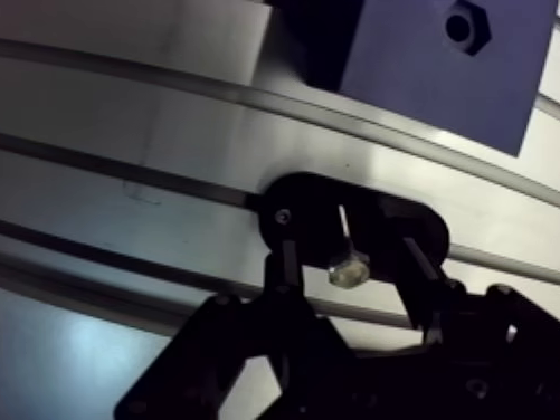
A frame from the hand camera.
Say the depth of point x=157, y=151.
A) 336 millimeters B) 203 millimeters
B

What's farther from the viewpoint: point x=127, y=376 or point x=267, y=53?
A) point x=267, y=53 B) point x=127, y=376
B

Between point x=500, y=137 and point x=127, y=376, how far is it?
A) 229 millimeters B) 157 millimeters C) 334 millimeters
A

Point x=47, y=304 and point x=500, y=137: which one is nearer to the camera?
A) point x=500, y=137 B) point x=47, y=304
A

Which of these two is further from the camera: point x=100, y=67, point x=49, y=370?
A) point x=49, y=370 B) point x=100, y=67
A

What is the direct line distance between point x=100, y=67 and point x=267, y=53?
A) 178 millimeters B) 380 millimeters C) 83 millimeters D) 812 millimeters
C

